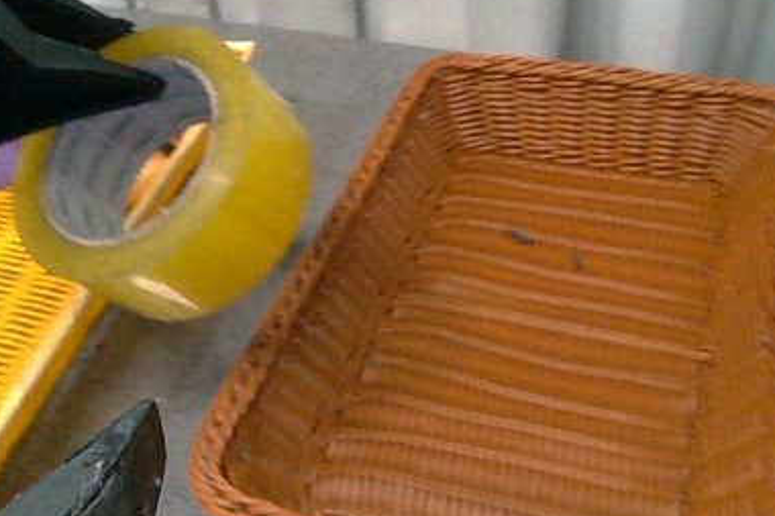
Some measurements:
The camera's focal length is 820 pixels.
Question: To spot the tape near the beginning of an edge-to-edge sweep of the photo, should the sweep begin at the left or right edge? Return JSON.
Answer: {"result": "left"}

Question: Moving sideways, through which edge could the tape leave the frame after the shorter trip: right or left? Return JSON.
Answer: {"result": "left"}

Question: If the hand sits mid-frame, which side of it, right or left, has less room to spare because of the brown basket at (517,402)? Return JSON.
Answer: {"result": "right"}

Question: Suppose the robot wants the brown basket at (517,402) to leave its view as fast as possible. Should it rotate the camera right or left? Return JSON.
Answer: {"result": "left"}

